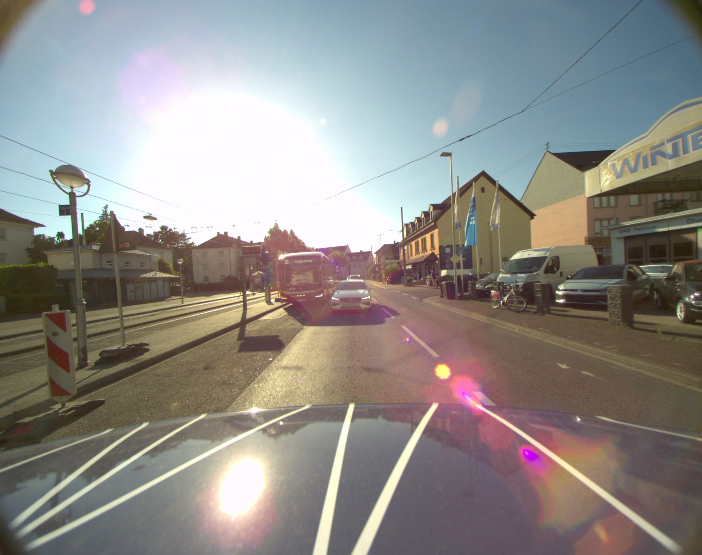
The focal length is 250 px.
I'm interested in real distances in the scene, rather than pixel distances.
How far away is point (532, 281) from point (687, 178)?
4.94 metres

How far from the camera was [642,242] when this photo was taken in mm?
15372

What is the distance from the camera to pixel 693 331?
574 centimetres

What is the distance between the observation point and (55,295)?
19.1 meters

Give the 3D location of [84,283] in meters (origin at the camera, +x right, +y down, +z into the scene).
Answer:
(-24.23, 0.27, 22.29)

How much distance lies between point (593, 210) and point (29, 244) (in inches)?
2734

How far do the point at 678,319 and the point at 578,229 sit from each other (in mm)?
32131

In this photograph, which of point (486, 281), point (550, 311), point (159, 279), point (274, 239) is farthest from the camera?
point (274, 239)

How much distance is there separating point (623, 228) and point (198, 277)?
6939 cm

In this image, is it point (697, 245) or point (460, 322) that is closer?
point (460, 322)

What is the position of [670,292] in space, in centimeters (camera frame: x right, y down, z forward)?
(849, 33, 659)

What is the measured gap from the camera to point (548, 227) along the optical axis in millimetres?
34754

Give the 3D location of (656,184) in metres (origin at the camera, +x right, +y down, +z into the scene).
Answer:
(8.62, -2.70, 7.00)

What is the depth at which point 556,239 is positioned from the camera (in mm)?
33503

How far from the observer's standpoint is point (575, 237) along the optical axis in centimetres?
3071

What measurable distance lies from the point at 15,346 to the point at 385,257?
7050 cm

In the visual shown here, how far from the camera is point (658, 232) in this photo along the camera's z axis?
564 inches

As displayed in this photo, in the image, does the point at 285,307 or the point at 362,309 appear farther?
the point at 285,307

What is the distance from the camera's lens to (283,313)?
1252cm

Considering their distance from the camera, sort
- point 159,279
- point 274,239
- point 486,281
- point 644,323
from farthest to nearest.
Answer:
1. point 274,239
2. point 159,279
3. point 486,281
4. point 644,323

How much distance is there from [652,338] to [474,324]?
3801mm

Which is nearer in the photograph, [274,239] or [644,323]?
[644,323]

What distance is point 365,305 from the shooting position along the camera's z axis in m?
11.2
